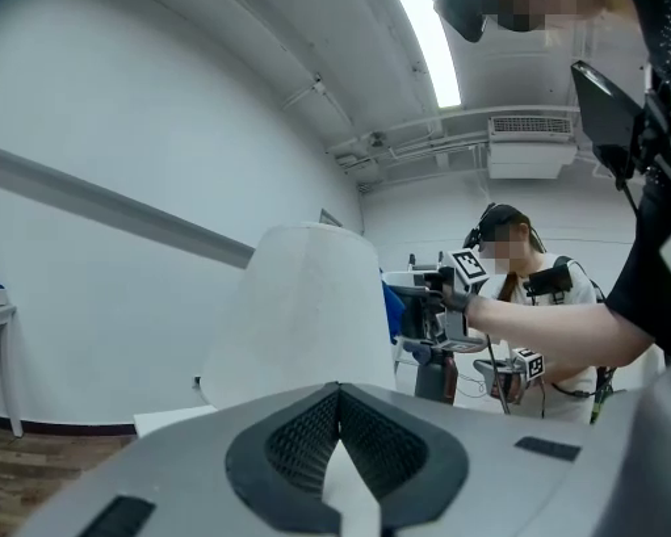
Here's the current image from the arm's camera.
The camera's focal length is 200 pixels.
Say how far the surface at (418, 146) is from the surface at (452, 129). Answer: approximately 0.47m
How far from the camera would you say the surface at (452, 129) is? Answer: approximately 1.92m
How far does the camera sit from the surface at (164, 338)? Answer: approximately 1.05m
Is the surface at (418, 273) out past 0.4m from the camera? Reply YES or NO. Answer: NO
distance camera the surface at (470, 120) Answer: approximately 1.73m
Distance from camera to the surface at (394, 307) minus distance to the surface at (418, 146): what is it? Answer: approximately -1.83m
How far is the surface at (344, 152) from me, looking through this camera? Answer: approximately 2.42m
